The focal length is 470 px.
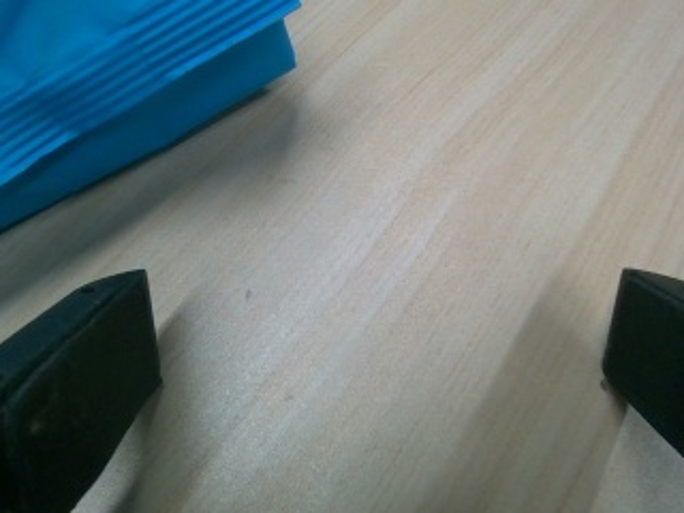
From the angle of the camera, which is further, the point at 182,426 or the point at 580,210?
the point at 580,210

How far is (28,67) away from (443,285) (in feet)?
0.306

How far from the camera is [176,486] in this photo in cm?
8.8

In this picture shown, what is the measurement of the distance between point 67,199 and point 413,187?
0.288ft

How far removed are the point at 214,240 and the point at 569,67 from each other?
11.6 cm

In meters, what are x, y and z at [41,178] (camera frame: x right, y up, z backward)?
(-0.068, 0.018, -0.103)

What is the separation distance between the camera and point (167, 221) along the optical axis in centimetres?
11.3

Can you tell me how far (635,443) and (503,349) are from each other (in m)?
0.030

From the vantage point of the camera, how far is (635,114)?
5.18 inches

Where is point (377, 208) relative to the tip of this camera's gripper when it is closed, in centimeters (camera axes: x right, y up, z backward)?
(0.1, 2.0, -0.2)

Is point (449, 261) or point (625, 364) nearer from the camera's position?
point (625, 364)

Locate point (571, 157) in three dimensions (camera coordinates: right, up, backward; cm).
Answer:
(6.1, 2.7, -12.4)

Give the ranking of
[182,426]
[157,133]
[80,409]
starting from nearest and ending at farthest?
[80,409] → [182,426] → [157,133]

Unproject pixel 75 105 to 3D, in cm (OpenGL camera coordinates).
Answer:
(-5.1, 2.9, -8.7)

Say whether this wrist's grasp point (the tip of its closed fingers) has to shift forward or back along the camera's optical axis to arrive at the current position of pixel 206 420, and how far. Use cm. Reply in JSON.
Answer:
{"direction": "back", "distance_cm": 2.1}

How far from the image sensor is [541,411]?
0.095 metres

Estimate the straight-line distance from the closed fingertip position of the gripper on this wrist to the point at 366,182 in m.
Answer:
0.027

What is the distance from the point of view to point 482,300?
10.6cm

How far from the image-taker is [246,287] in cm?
10.6

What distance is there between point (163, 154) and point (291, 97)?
0.128 ft

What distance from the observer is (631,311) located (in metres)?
0.081

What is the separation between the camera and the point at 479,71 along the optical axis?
0.452ft

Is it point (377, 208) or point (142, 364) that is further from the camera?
point (377, 208)

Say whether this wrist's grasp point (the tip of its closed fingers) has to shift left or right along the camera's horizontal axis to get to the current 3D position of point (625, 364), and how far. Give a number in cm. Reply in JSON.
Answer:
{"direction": "right", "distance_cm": 4.3}

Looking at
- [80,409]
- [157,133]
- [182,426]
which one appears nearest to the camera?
[80,409]

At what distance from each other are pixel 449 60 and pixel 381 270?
0.073 metres

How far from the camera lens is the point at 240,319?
0.336 feet
